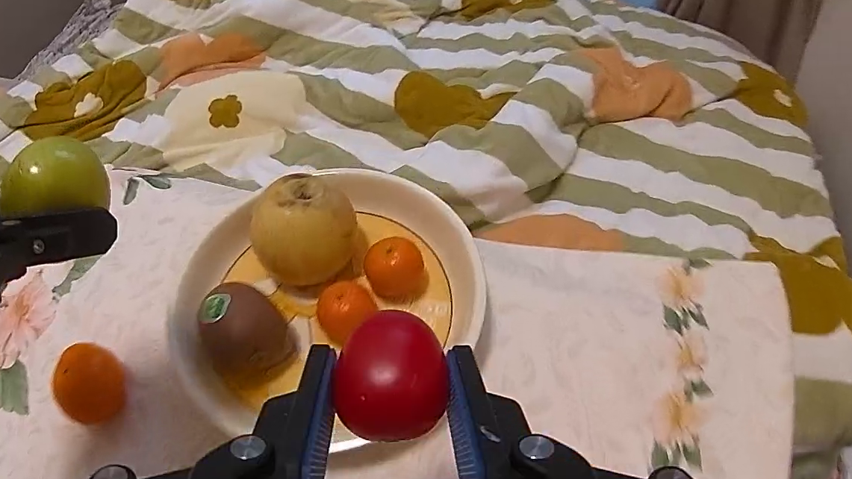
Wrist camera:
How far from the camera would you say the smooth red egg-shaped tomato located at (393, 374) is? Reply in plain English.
10.1 centimetres.
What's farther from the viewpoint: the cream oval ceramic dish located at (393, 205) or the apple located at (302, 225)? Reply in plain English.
The cream oval ceramic dish is further.
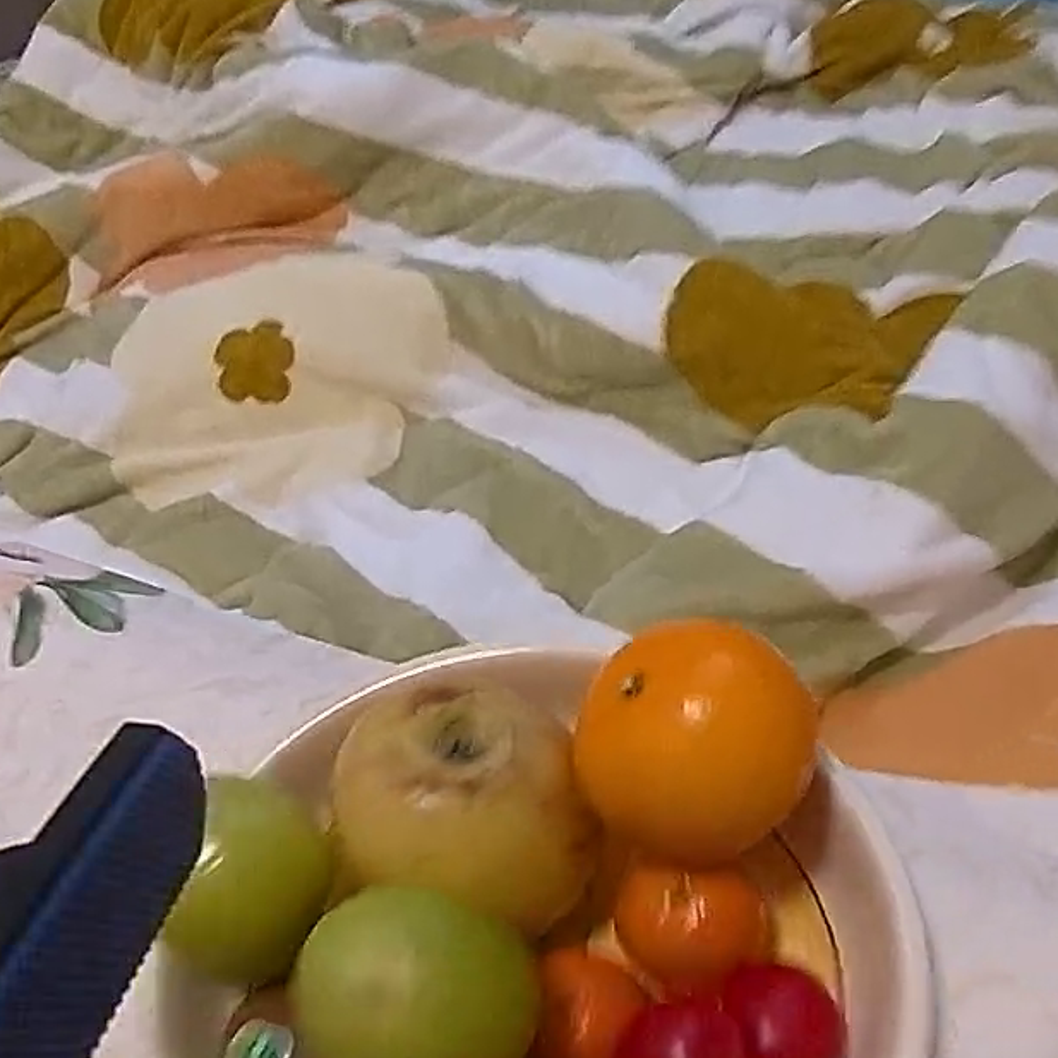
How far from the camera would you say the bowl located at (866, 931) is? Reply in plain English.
23.7 centimetres.
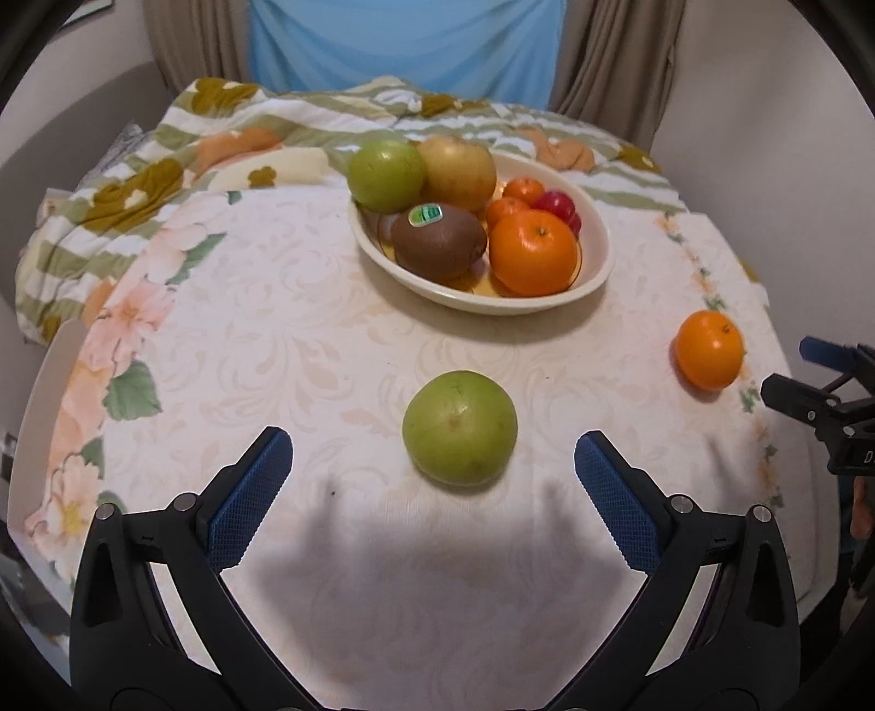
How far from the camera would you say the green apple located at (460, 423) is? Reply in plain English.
12.8 centimetres.
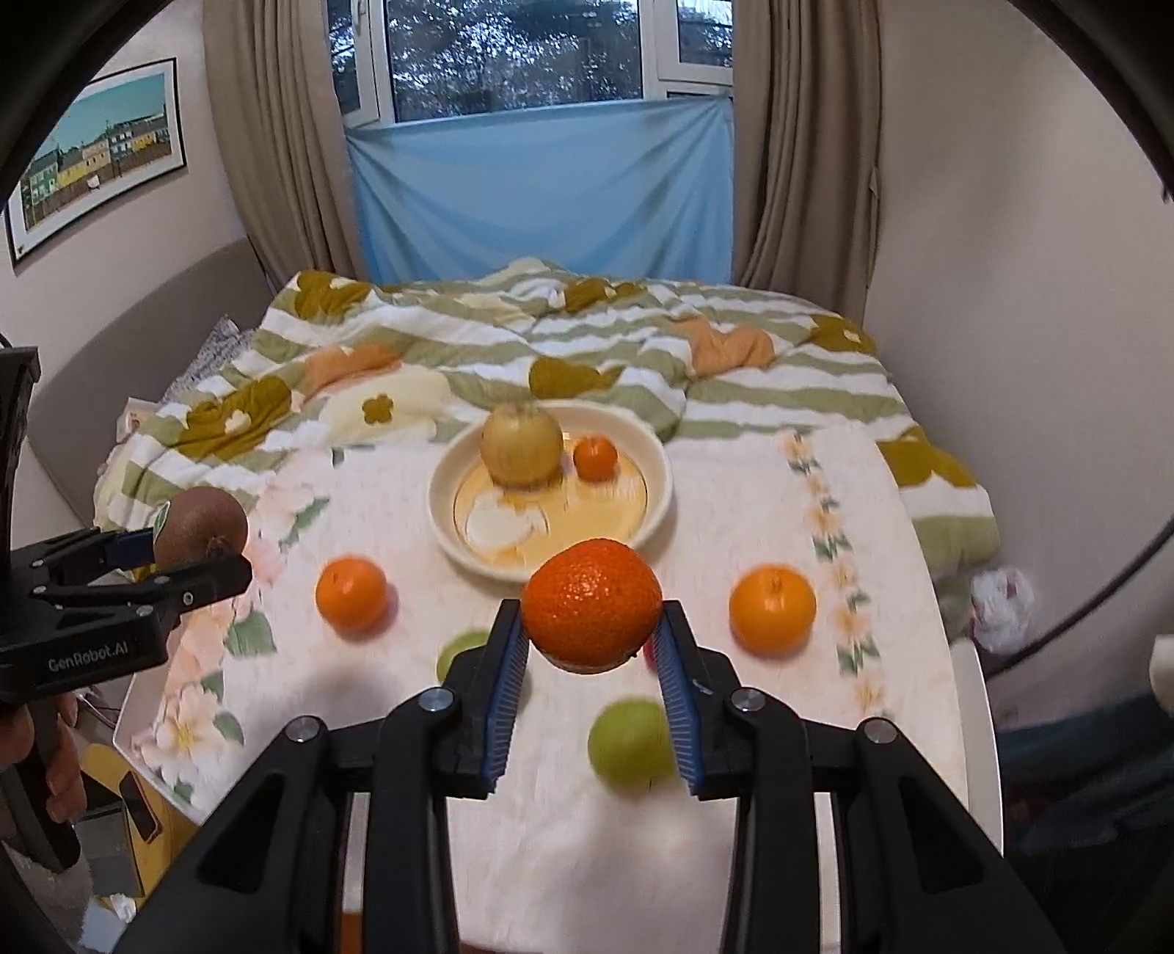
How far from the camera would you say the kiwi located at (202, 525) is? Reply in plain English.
13.8 centimetres.
